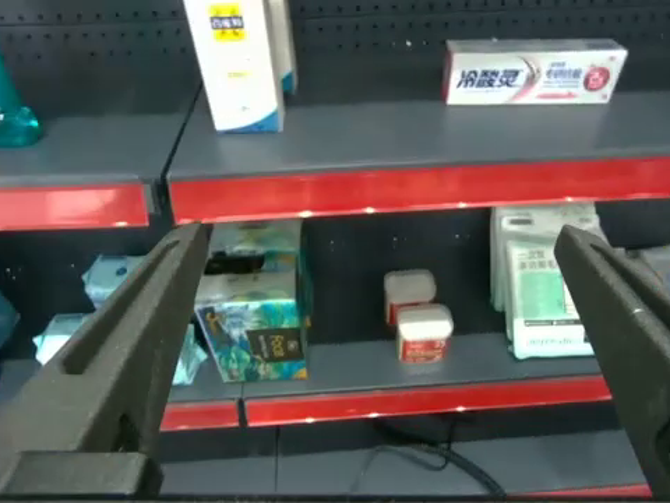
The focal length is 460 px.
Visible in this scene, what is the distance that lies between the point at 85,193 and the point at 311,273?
1.527 ft

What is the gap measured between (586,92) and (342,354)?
20.11 inches

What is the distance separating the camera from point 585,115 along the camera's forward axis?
488 mm

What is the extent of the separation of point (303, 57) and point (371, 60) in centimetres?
9.6

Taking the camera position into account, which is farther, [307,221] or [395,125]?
[307,221]

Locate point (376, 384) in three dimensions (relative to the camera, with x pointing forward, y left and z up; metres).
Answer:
(0.723, -0.066, -0.211)

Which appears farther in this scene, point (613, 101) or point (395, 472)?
point (395, 472)

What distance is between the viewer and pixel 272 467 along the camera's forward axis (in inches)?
39.59

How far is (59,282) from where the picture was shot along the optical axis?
2.888ft

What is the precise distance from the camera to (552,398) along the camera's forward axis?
721 millimetres

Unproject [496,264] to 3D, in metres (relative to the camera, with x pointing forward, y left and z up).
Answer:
(0.799, -0.283, -0.024)

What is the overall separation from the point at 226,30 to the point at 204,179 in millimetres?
137

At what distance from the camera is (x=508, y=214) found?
0.801 meters

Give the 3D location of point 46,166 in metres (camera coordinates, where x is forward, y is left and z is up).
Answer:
(0.455, 0.278, 0.081)

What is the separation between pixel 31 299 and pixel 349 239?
0.626 meters

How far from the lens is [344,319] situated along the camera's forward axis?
812 millimetres

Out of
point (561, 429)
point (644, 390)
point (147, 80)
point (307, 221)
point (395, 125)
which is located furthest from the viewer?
point (561, 429)

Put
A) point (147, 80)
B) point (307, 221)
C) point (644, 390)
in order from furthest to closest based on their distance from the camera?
1. point (307, 221)
2. point (147, 80)
3. point (644, 390)

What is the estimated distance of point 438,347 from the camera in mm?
715

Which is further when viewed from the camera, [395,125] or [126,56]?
[126,56]

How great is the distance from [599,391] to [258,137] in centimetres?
64.9

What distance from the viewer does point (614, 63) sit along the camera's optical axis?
48.3 cm

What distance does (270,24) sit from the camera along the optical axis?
43.7 cm
